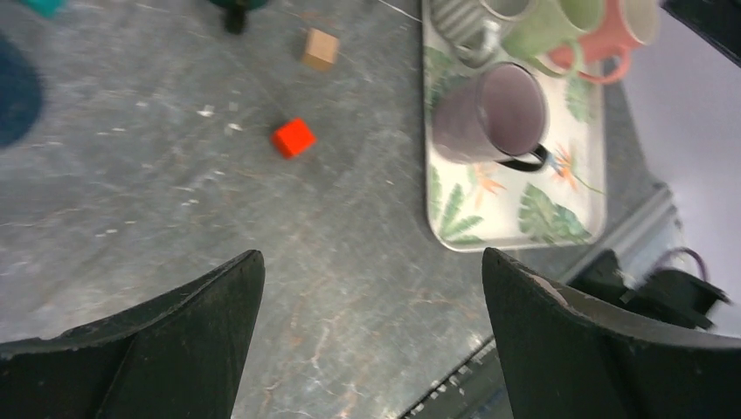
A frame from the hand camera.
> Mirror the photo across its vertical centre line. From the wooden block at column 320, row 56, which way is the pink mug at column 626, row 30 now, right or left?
left
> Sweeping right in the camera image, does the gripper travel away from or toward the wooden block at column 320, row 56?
away from
